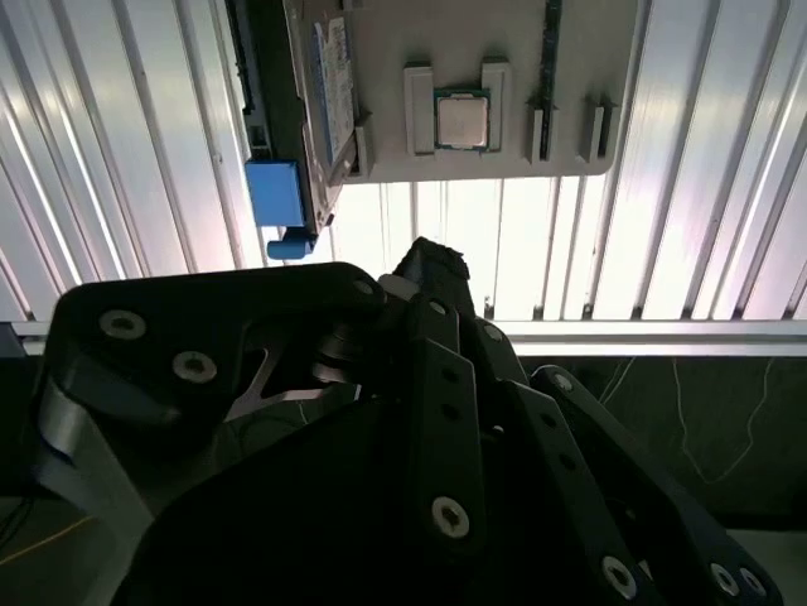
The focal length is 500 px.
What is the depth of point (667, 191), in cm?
35.0
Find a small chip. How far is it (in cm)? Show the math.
Position in the image: (460, 110)
Edge pixels: (462, 94), (462, 148)
Size in pixels = 148 - 94 = 54 px
Physical size: about 3.3 cm
Depth = focal length * physical size / size in pixels = 500 * 3.3 / 54 = 30.6 cm
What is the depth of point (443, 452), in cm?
7.6
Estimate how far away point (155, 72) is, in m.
0.325
